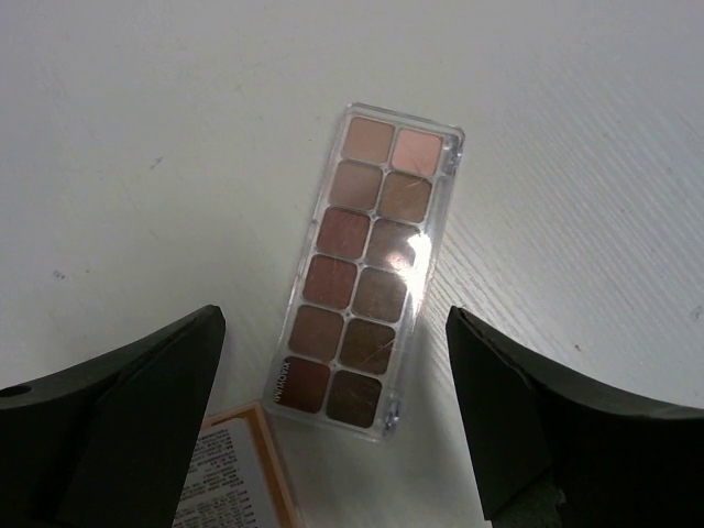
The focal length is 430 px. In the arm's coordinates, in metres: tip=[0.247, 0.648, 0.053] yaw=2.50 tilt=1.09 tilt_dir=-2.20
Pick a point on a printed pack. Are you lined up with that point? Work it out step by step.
Printed pack: pixel (237, 474)
Spot straight below the gripper: (337, 323)
Offset right in the picture ≈ -0.036 m
Offset up in the picture ≈ -0.056 m
Picture right, in the arm's axes = (cos(yaw), sin(yaw)) = (cos(2.50), sin(2.50)) = (-0.801, 0.598)
Picture up, in the arm's axes = (-sin(yaw), cos(yaw)) = (-0.598, -0.801)
Move = offset right · picture right + offset up · picture up = -0.036 · (-0.801, 0.598) + (-0.056) · (-0.598, -0.801) = (0.062, 0.023) m
Goal = tip + move = (0.247, 0.648) + (0.062, 0.023) = (0.309, 0.671) m
Length of the move = √(0.062² + 0.023²) = 0.066 m
Lined up (within 0.02 m)? 0.066 ≥ 0.02, so no
